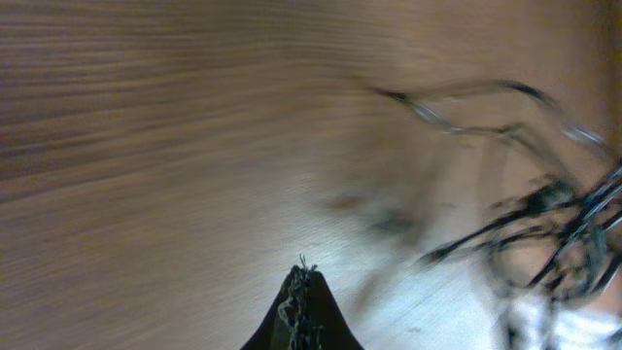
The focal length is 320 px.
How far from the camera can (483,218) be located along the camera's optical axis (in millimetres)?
304

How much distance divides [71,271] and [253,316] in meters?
0.083

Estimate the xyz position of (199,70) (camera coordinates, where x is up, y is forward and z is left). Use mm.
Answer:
(48, 144, 51)

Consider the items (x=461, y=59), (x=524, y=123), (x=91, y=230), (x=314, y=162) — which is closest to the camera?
(x=91, y=230)

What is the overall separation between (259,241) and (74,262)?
7.7 cm

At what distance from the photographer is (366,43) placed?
8.20 inches

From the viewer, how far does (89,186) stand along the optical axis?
12.0cm

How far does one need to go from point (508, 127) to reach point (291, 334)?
0.361 m

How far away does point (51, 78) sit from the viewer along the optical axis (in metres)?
0.113

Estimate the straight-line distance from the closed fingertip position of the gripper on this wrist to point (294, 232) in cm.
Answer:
8.1

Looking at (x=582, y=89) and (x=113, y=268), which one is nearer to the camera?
(x=113, y=268)

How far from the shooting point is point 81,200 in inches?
4.66

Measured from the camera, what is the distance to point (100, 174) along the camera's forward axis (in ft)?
0.400

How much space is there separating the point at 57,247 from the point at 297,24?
15.2 centimetres

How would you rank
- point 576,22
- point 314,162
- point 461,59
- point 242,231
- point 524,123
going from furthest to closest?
point 576,22 → point 524,123 → point 461,59 → point 314,162 → point 242,231

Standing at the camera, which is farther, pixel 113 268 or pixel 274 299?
pixel 274 299

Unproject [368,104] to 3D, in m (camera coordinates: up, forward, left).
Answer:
(0.047, 0.209, -0.038)

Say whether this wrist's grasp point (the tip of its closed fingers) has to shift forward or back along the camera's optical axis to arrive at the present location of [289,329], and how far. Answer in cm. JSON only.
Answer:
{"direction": "back", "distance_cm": 3.4}

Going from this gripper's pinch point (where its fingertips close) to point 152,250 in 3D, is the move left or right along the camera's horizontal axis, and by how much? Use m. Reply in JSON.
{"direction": "left", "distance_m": 0.067}

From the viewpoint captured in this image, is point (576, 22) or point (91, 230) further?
point (576, 22)

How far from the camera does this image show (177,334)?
139mm

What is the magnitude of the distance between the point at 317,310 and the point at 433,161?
0.700 feet

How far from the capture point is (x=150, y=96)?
5.20 inches

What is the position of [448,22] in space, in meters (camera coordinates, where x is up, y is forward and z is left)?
(0.130, 0.266, -0.116)

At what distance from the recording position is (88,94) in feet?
0.393

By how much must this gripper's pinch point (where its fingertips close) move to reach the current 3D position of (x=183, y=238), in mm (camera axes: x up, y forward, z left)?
(6, 45, 56)

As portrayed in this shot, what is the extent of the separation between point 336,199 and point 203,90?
0.097 metres
